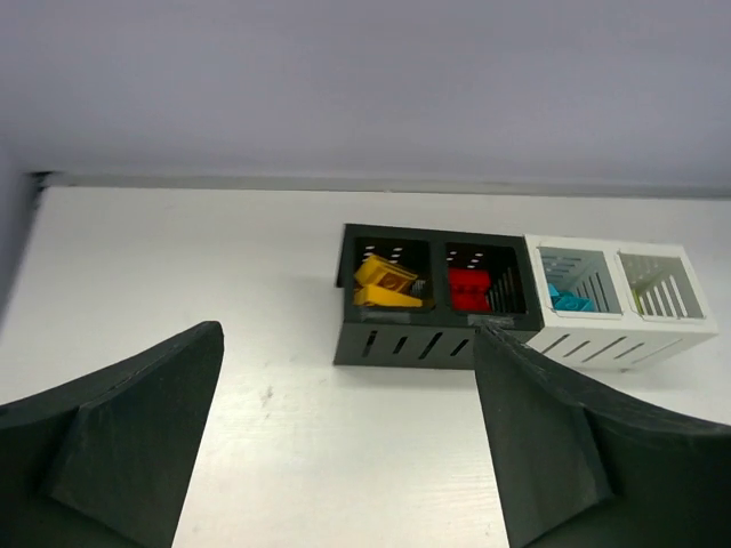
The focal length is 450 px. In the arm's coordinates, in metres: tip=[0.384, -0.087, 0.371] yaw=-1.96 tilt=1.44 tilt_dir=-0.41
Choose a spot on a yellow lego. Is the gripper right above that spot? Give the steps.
Yellow lego: pixel (371, 296)
Spot straight below the gripper: (306, 481)
Gap right in the image: about 0.048 m
Gap up in the image: about 0.154 m
Image right, in the arm's axes = (cos(yaw), sin(yaw)) = (cos(-1.96), sin(-1.96)) = (-0.379, -0.925)
Image up, in the arm's axes = (-sin(yaw), cos(yaw)) = (0.925, -0.379)
Move = gap right * image right + gap up * image up = 0.048 * (-0.379, -0.925) + 0.154 * (0.925, -0.379) = (0.124, -0.103) m
Target = tip + move = (0.384, -0.087) + (0.124, -0.103) = (0.508, -0.190) m
Distance to move = sqrt(0.124^2 + (-0.103)^2) = 0.161 m
Lined up (within 0.02 m)? 0.161 >= 0.02, so no
